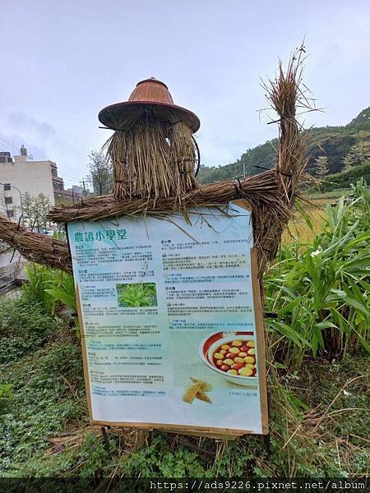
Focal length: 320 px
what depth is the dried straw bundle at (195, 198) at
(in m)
1.26

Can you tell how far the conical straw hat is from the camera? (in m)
1.24

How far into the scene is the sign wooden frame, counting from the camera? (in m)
1.36

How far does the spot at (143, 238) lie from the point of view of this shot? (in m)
1.34

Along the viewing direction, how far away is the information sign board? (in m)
1.32

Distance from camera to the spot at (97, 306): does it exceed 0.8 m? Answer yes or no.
yes

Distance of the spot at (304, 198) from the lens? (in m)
1.26

